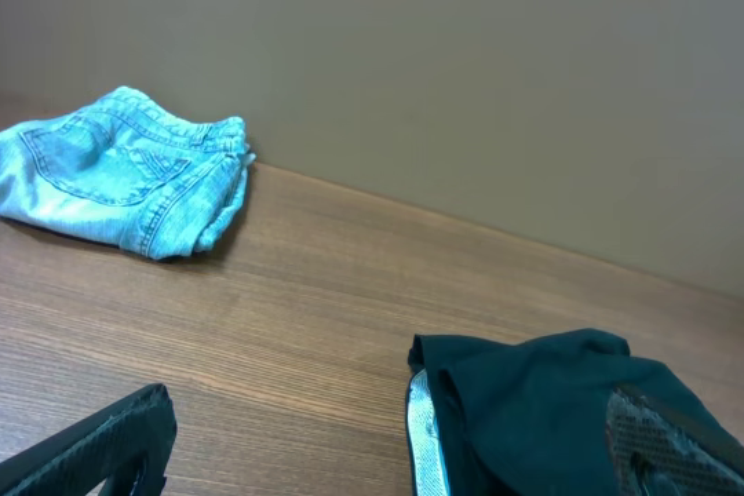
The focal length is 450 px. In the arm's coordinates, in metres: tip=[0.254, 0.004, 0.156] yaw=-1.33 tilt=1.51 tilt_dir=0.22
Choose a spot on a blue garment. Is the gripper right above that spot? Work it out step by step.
Blue garment: at (124, 177)
Spot straight below the gripper: below the picture
Gap right in the picture: about -0.224 m
Gap up in the picture: about 0.331 m
Picture right, in the arm's axes = (cos(yaw), sin(yaw)) = (cos(-1.33), sin(-1.33)) = (0.238, -0.971)
Picture up, in the arm's axes = (-sin(yaw), cos(yaw)) = (0.971, 0.238)
Move = gap right * picture right + gap up * picture up = -0.224 * (0.238, -0.971) + 0.331 * (0.971, 0.238) = (0.268, 0.296) m
Goal = tip + move = (0.254, 0.004) + (0.268, 0.296) = (0.522, 0.300) m
Length of the move = sqrt(0.268^2 + 0.296^2) = 0.399 m
Lined up (within 0.02 m)? 0.399 >= 0.02, so no
